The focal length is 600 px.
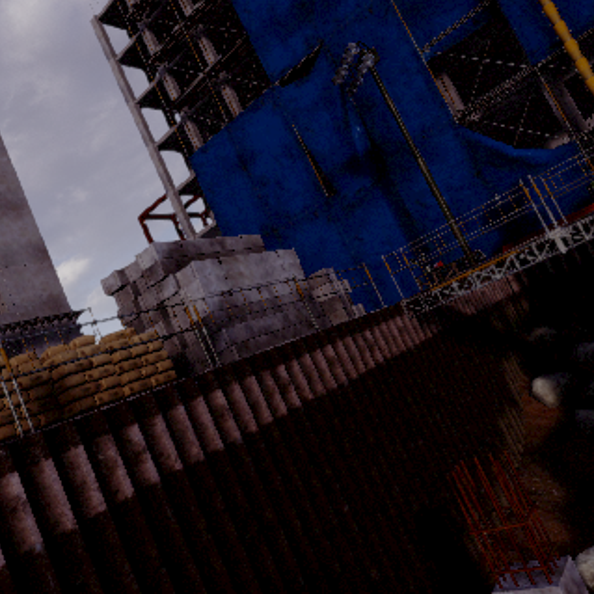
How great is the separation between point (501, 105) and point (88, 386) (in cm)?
3051

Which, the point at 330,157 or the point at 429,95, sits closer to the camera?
the point at 429,95

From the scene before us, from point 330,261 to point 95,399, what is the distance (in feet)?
95.2

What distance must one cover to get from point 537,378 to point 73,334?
27.1m

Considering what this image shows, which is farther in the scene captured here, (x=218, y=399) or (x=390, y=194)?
(x=390, y=194)

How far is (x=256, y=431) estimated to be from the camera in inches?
400

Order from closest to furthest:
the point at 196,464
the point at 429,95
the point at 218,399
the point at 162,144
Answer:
the point at 196,464 → the point at 218,399 → the point at 429,95 → the point at 162,144

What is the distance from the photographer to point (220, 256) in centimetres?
1388

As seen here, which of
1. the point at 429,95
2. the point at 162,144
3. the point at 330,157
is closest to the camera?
the point at 429,95

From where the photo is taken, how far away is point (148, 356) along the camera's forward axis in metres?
10.4

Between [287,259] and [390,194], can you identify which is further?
[390,194]

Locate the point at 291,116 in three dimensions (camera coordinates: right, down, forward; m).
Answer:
(-0.56, -10.93, 37.18)

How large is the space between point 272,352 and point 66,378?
419 centimetres

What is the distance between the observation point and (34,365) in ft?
27.6

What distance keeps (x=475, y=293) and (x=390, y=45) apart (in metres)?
17.6

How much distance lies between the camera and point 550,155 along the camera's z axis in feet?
101

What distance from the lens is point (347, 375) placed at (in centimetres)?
1358

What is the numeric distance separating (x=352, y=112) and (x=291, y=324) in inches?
957

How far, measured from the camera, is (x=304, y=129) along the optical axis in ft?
121

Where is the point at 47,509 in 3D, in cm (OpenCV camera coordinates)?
(-301, 257, 670)

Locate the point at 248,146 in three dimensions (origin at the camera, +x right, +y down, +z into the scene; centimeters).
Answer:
(-333, -976, 3917)

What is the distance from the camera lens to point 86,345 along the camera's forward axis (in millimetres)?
9409

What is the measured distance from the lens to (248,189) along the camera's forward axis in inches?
1559
